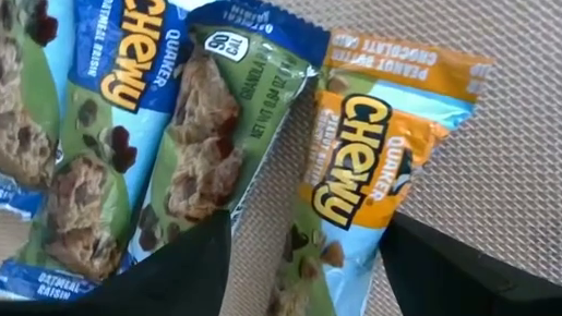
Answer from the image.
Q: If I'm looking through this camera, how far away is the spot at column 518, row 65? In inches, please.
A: 3.8 inches
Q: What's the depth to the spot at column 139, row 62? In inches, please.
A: 4.0 inches
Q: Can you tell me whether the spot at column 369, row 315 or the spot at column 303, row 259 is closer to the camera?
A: The spot at column 303, row 259
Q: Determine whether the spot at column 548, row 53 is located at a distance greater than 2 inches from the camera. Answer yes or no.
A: Yes
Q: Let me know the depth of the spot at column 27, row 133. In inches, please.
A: 4.5 inches
